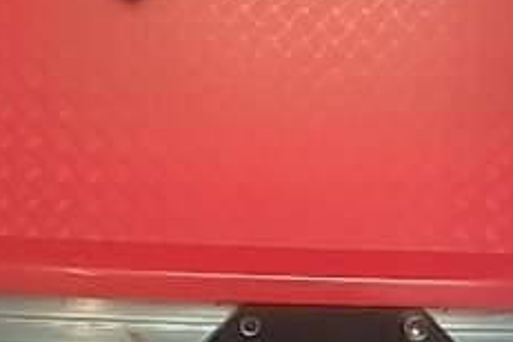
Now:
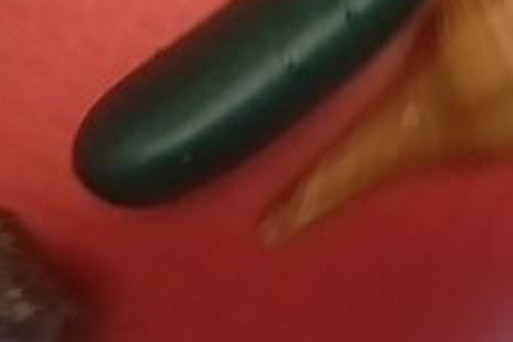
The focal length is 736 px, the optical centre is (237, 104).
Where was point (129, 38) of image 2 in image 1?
out of view
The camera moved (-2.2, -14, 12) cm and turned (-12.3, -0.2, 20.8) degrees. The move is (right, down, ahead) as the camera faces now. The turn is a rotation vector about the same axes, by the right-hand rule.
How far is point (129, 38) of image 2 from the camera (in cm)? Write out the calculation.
Match in image 1: out of view, so can't triangulate
Depth by eye ≈ 13.7 cm
